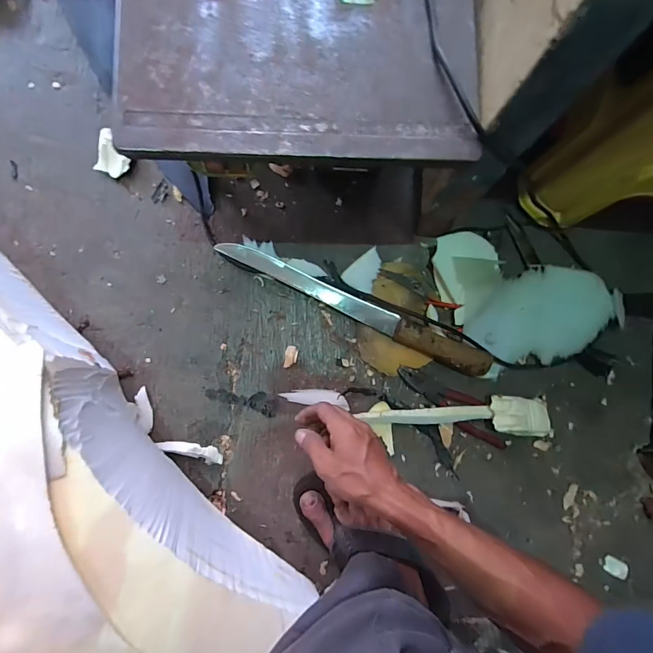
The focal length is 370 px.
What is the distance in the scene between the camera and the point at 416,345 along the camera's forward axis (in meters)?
0.538

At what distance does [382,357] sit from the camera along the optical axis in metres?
0.564

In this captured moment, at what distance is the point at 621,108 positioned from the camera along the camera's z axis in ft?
1.411

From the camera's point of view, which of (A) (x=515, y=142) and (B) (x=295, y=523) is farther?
(B) (x=295, y=523)

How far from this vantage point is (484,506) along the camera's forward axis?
0.561 meters

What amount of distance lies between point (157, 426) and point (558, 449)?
1.993 feet

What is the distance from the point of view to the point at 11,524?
24.5cm

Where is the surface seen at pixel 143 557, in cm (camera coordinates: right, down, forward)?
(-14.1, 17.7, 28.6)

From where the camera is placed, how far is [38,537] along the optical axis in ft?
0.815

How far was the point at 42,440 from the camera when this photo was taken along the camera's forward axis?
0.864ft

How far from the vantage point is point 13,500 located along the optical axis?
248 millimetres

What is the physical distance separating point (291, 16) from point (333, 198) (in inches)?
10.14

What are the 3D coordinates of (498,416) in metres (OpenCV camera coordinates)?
(0.252, 0.131, 0.546)

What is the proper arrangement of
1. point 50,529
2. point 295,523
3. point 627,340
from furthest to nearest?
1. point 627,340
2. point 295,523
3. point 50,529

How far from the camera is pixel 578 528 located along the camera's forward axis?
0.574m

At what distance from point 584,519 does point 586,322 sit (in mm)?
305

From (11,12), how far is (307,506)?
877 mm

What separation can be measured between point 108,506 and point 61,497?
1.28 inches

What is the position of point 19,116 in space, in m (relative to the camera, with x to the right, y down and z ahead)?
(-0.466, -0.319, 0.565)

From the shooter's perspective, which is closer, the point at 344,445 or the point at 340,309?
the point at 344,445

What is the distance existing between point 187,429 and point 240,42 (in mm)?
465

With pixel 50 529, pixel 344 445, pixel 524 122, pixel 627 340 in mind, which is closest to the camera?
pixel 50 529
